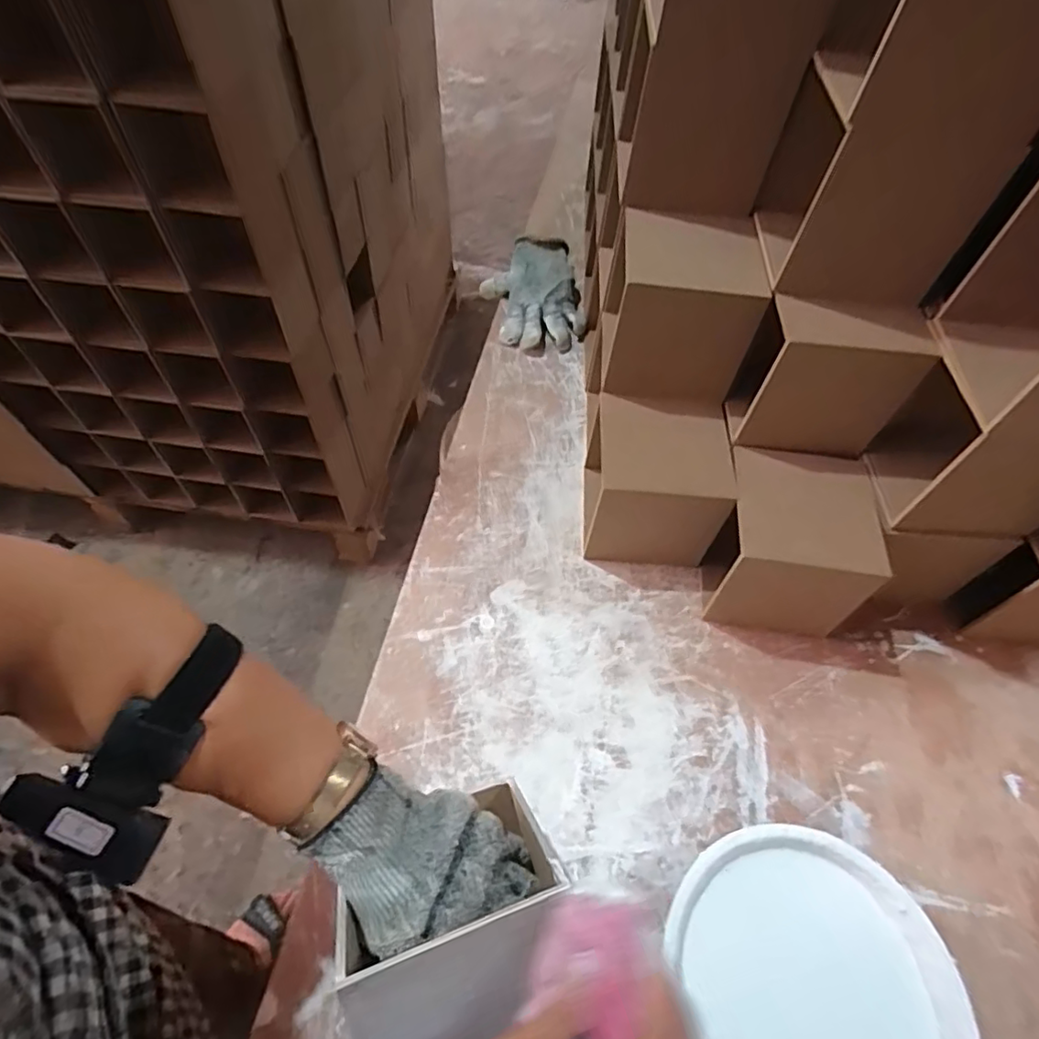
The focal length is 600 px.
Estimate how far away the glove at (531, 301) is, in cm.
74.7
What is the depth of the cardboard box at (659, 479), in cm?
53.1
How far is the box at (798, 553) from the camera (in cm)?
51.2
